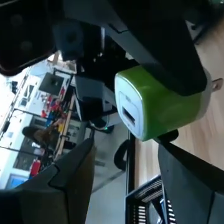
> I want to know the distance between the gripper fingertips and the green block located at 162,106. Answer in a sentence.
The Euclidean distance from the gripper fingertips to the green block located at 162,106 is 37 mm.
